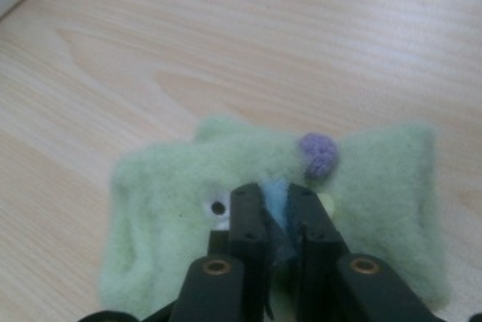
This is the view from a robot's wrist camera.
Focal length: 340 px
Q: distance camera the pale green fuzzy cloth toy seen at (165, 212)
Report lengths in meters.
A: 0.117 m
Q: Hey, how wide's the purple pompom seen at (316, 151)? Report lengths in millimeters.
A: 12 mm
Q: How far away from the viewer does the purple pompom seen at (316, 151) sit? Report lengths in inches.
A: 4.2 in
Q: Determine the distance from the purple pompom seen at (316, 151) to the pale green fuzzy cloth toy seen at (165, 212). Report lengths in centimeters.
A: 5.4 cm
